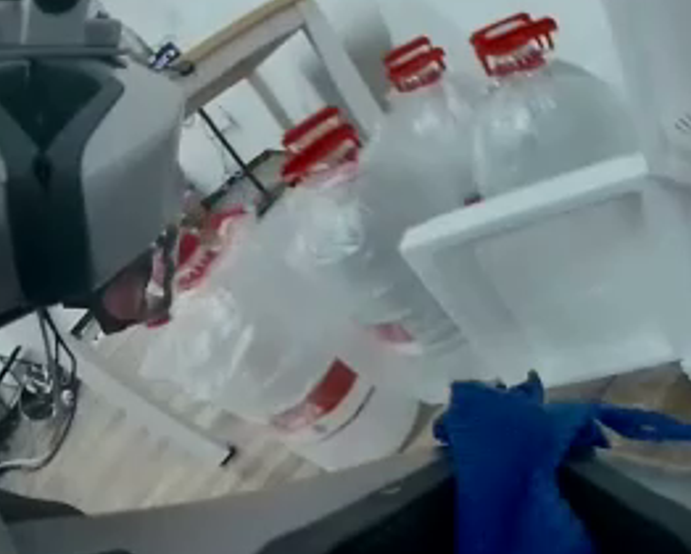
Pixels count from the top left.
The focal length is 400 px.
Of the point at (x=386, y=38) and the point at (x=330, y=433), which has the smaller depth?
I'd say the point at (x=330, y=433).
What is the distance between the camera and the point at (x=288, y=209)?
Looks like 0.586 m.
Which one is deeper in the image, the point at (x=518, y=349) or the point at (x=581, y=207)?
The point at (x=518, y=349) is more distant.
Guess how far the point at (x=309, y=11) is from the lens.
I'd estimate 0.880 m.
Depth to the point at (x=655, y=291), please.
I'd estimate 0.395 m.
